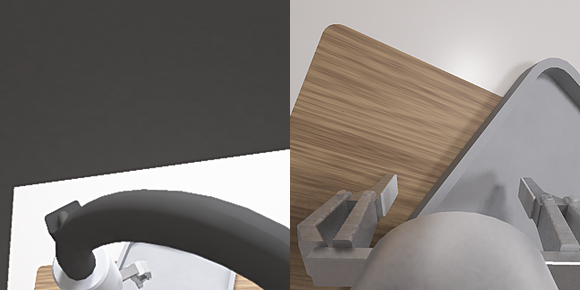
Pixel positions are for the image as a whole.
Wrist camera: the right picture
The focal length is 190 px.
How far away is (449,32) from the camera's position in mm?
152

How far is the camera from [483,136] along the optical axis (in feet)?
0.45

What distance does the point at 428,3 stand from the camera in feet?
0.49

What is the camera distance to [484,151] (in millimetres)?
155

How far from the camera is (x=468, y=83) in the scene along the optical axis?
0.15 m

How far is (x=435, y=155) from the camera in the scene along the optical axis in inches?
6.06

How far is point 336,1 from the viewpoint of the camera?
0.14m

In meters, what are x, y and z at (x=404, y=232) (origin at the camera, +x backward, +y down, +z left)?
(-0.059, 0.026, 0.008)

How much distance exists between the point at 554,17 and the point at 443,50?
112 millimetres

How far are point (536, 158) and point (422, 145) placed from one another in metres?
0.10

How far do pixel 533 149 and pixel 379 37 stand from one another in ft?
0.50

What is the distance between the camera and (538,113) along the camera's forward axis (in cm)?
15.9

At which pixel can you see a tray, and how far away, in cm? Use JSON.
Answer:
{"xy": [555, 155], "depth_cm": 16.3}

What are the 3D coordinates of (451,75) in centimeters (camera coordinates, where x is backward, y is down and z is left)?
(-15.3, -5.6, -1.5)
